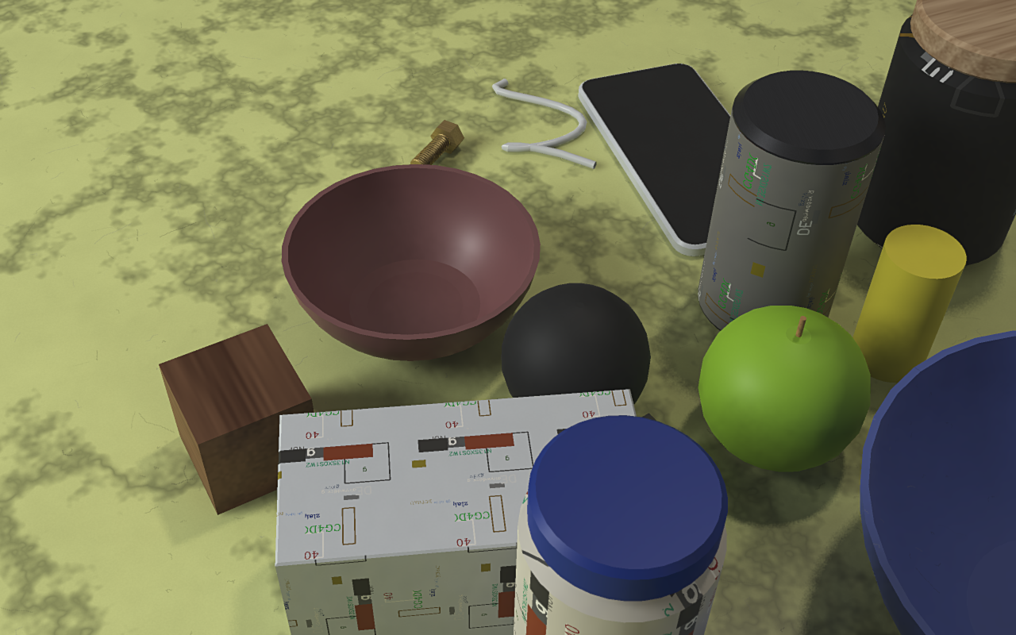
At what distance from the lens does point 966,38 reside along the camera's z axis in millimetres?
531

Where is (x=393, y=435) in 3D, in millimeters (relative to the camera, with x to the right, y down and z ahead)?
(-42, 43, 431)

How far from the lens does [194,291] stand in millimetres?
595

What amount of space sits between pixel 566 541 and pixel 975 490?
26.2 centimetres

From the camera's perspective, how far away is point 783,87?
51.8cm

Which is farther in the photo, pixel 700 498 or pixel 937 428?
pixel 937 428

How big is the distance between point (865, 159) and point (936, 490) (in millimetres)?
142

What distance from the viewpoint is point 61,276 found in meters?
0.60

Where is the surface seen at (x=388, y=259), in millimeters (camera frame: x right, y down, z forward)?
(-62, -30, 605)

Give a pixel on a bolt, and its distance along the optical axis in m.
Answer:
[440,143], 0.665 m

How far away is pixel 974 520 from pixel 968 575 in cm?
2.7

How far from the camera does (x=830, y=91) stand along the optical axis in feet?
1.69

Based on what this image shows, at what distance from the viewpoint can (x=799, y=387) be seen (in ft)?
1.56

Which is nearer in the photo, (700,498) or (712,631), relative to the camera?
(700,498)

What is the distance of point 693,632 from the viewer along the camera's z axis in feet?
1.12

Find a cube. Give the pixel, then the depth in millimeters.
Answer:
(234, 413), 478 millimeters

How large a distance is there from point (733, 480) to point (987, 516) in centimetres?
10.7

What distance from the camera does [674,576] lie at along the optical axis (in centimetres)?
31.3
